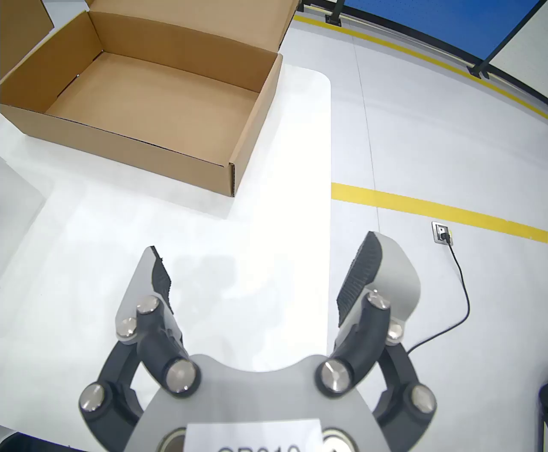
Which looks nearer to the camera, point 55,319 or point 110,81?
point 55,319

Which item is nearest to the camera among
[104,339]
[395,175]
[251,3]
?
[104,339]

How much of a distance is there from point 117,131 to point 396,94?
155.9 cm

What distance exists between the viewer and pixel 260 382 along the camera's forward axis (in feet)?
0.185

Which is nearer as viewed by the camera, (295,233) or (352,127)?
(295,233)

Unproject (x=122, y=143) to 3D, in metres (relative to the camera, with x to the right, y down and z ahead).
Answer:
(-0.162, -0.089, 0.221)

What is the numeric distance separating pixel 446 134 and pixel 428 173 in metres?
0.403

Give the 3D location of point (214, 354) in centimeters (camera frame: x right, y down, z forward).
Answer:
(-5.5, 13.3, 20.8)

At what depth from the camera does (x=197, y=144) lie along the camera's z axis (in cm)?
29.1

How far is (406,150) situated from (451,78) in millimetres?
1015

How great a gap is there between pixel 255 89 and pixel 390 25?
1860mm

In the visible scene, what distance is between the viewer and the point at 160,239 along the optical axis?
0.244m

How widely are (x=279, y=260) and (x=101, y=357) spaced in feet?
0.685

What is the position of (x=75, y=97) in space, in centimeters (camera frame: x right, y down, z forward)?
(-29.5, -19.5, 29.0)

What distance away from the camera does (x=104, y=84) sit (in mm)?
307

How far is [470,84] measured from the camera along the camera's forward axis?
4.860 feet

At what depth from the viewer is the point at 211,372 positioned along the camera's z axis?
0.058m

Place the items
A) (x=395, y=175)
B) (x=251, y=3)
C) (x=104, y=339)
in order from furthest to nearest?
(x=395, y=175)
(x=251, y=3)
(x=104, y=339)

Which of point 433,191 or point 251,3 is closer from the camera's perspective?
point 251,3

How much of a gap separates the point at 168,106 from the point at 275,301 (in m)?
0.322

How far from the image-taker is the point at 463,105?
1.331 metres

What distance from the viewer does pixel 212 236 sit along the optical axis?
0.825 ft

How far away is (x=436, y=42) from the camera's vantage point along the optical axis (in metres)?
1.436
